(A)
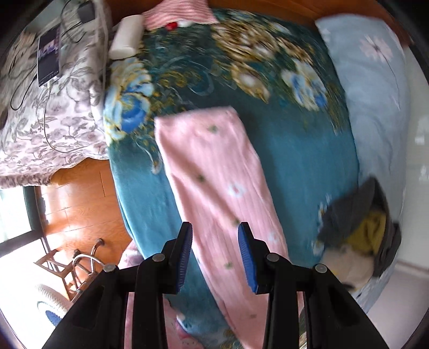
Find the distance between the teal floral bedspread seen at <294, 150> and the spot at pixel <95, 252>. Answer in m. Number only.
0.976
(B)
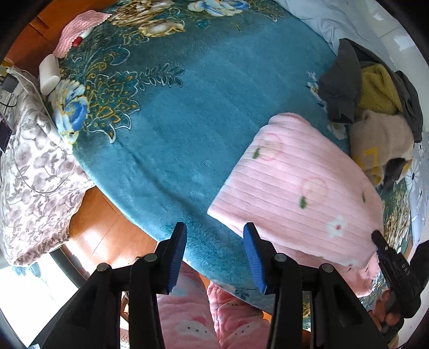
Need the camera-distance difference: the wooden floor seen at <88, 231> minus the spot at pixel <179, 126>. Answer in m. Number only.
0.393
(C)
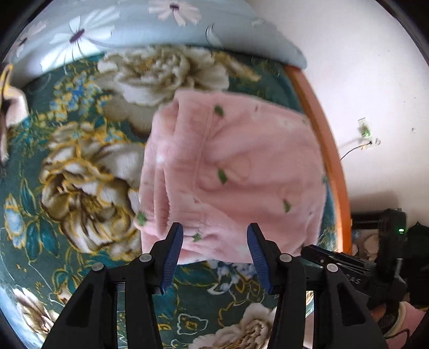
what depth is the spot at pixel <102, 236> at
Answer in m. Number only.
0.178
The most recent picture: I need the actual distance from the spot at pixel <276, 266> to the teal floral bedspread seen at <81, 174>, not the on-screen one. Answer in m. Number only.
0.247
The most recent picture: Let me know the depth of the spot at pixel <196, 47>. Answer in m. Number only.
0.276
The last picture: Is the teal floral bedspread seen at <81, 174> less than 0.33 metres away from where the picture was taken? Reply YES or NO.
YES
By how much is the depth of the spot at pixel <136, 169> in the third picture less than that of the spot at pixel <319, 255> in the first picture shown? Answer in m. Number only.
0.197
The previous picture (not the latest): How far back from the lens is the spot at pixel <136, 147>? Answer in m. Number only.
0.262
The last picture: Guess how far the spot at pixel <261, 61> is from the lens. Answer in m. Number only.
0.357
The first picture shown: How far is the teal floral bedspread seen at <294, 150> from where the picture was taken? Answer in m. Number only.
0.379
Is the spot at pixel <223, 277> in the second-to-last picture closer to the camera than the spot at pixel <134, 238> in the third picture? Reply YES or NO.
NO
